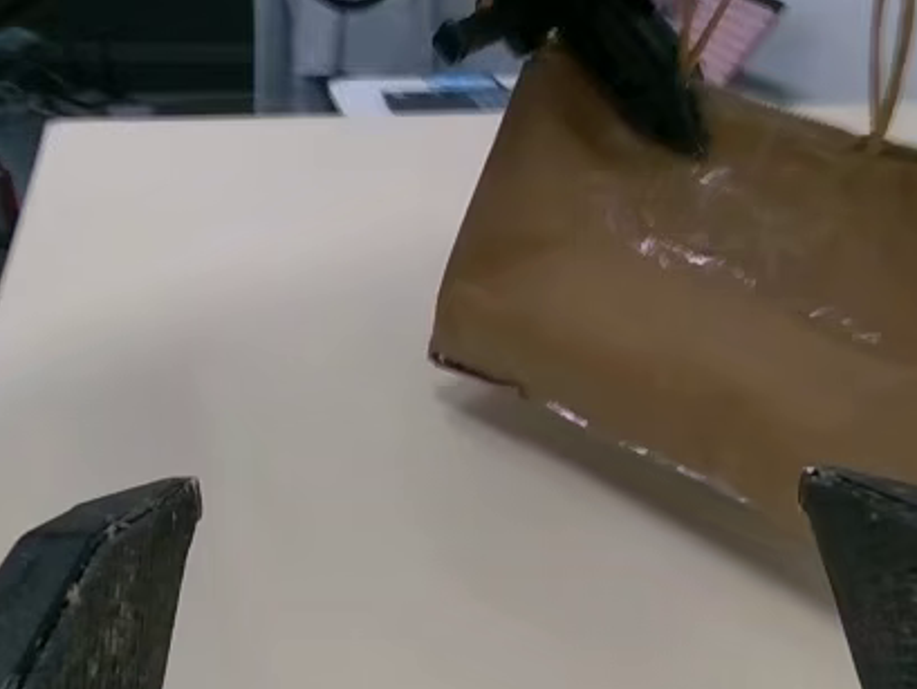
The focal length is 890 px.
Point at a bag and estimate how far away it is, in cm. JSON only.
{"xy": [758, 310], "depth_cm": 31.0}
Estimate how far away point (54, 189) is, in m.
0.57
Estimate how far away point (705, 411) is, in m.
0.31
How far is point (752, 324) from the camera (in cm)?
30.9
